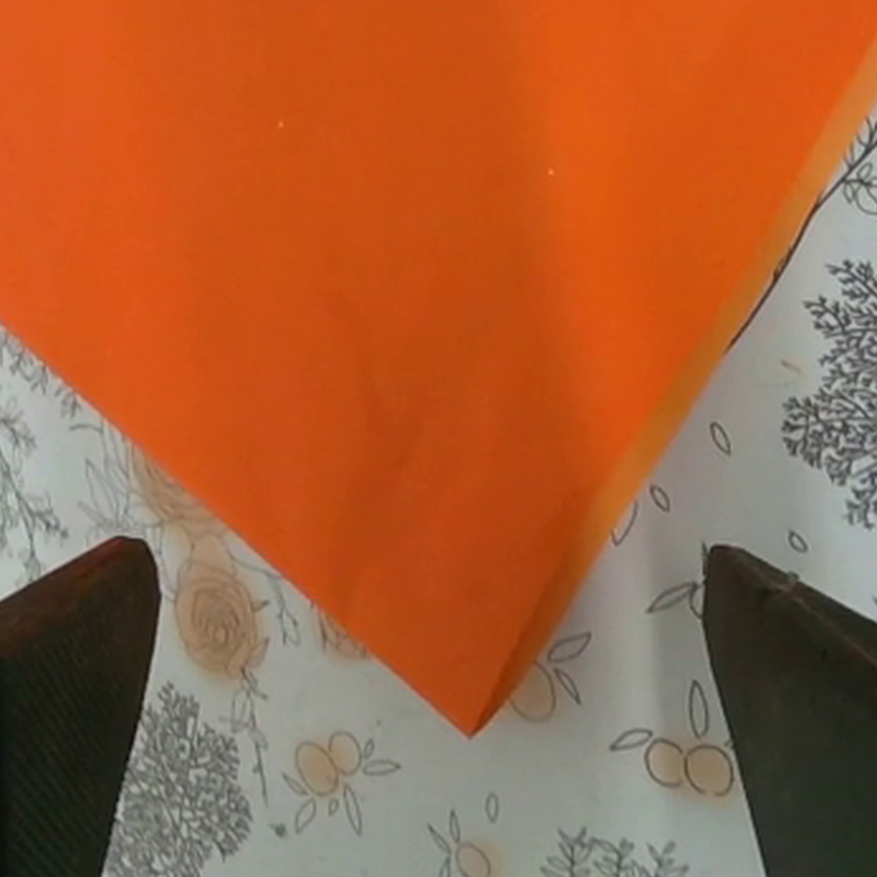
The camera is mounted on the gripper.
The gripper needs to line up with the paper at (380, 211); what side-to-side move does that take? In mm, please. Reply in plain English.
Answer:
That's 10 mm left.
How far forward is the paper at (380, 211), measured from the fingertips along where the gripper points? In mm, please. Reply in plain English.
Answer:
Looks like 82 mm.
